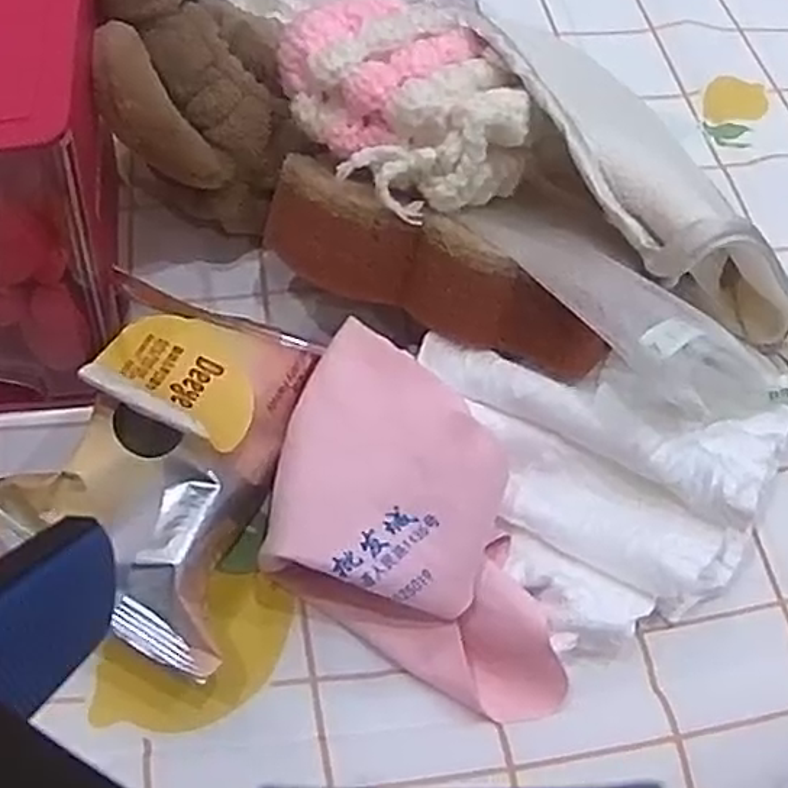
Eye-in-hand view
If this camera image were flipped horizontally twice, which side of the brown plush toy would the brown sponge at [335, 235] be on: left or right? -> Right
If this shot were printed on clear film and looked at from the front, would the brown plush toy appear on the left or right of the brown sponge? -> Left
